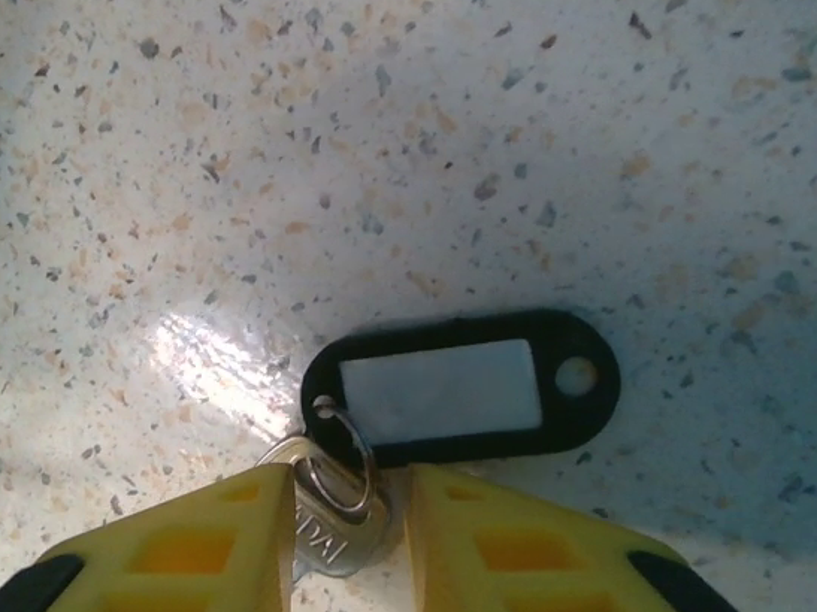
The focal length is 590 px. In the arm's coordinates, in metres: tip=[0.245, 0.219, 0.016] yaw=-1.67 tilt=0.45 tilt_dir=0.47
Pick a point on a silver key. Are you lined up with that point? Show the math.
Silver key: at (336, 542)
Where the gripper would land: (357, 479)
Offset right in the picture ≈ -0.004 m
Offset up in the picture ≈ -0.012 m
Picture right, in the arm's axes = (cos(yaw), sin(yaw)) = (cos(-1.67), sin(-1.67)) = (-0.099, -0.995)
Picture up, in the arm's axes = (-sin(yaw), cos(yaw)) = (0.995, -0.099)
Move = offset right × picture right + offset up × picture up = -0.004 × (-0.099, -0.995) + (-0.012) × (0.995, -0.099) = (-0.012, 0.005) m
Target = tip + move = (0.245, 0.219) + (-0.012, 0.005) = (0.233, 0.224) m
Length of the move = √((-0.012)² + 0.005²) = 0.013 m
Lined up (within 0.02 m)? 0.013 < 0.02, so yes
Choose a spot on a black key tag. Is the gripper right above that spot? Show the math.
Black key tag: at (523, 382)
Where the gripper would land: (357, 479)
Offset right in the picture ≈ 0.026 m
Offset up in the picture ≈ 0.018 m
Picture right, in the arm's axes = (cos(yaw), sin(yaw)) = (cos(-1.67), sin(-1.67)) = (-0.099, -0.995)
Picture up, in the arm's axes = (-sin(yaw), cos(yaw)) = (0.995, -0.099)
Move = offset right × picture right + offset up × picture up = 0.026 × (-0.099, -0.995) + 0.018 × (0.995, -0.099) = (0.015, -0.028) m
Target = tip + move = (0.245, 0.219) + (0.015, -0.028) = (0.260, 0.191) m
Length of the move = √(0.015² + (-0.028)²) = 0.032 m
Lined up (within 0.02 m)? 0.032 ≥ 0.02, so no
